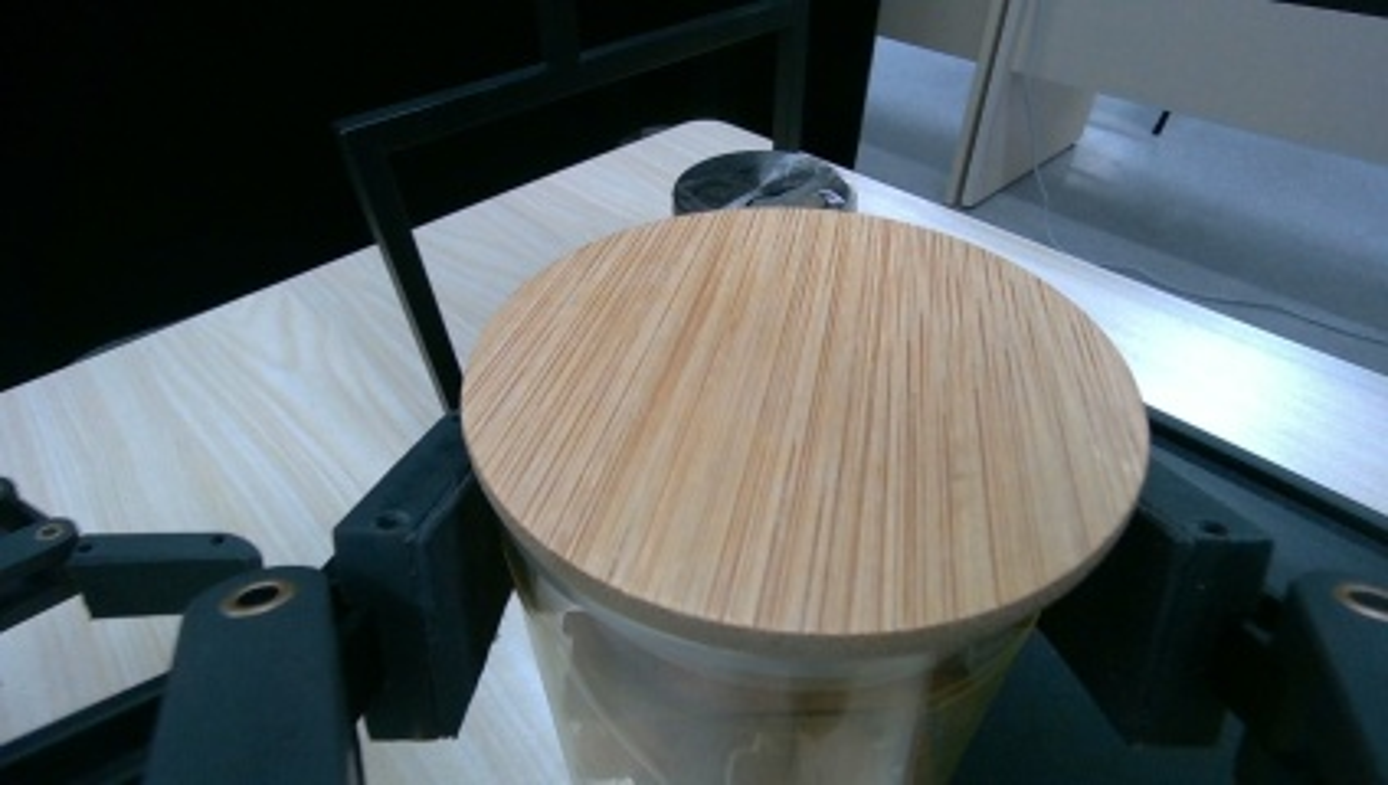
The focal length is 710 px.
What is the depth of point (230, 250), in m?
0.740
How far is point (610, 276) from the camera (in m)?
0.087
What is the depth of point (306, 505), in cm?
28.5
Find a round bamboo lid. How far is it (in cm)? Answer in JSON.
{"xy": [806, 417], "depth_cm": 6.5}
